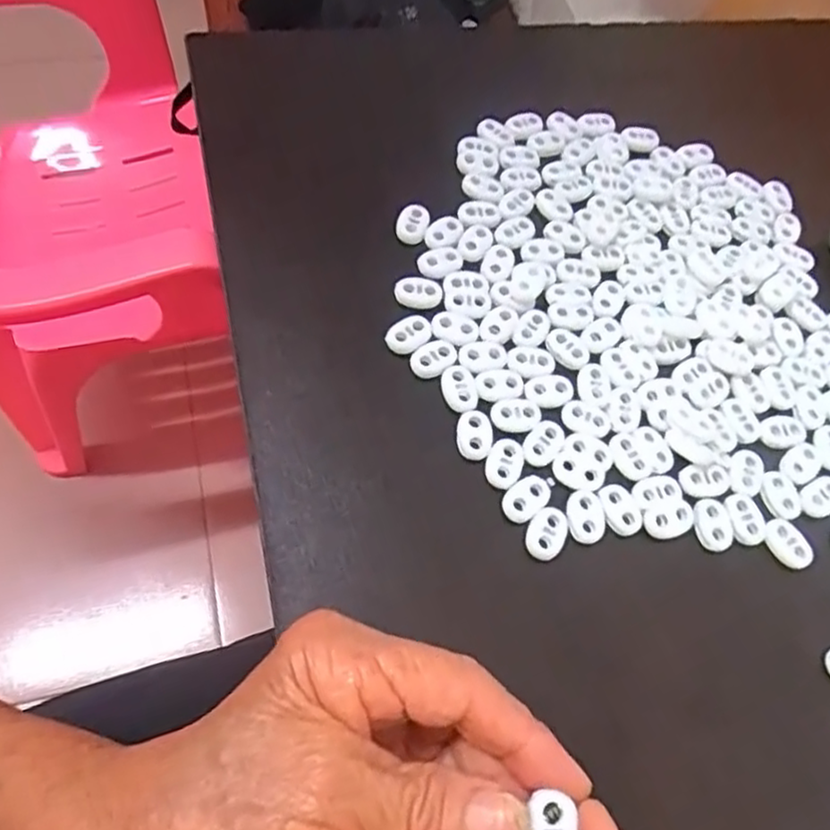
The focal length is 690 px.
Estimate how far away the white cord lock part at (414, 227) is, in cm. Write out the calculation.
Edge pixels: (413, 203), (413, 245)
Real span ≈ 2.1 cm
Span in the image = 245 - 203 = 42 px
Depth = focal length × real span / span in the image = 690 × 2.1 / 42 = 34.5 cm
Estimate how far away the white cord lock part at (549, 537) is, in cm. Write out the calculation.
Edge pixels: (546, 507), (546, 562)
Real span ≈ 2.3 cm
Span in the image = 562 - 507 = 55 px
Depth = focal length × real span / span in the image = 690 × 2.3 / 55 = 28.9 cm
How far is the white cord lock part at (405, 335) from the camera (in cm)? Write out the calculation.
Edge pixels: (388, 348), (428, 321)
Real span ≈ 2.2 cm
Span in the image = √((428 - 388)² + (348 - 321)²) = 48 px
Depth = focal length × real span / span in the image = 690 × 2.2 / 48 = 31.6 cm
